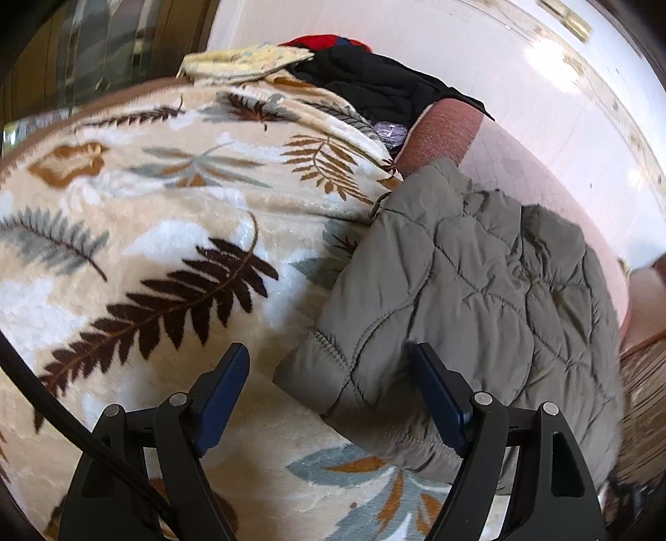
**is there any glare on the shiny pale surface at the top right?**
yes, there are bright light reflections on it.

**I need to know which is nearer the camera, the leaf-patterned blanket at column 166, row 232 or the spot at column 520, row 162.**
The leaf-patterned blanket

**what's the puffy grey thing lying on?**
a leaf-patterned blanket

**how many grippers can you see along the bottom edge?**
there are two grippers.

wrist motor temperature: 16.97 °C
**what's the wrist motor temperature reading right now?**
16.97 °C

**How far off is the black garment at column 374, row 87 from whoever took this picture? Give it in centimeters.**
43.7cm

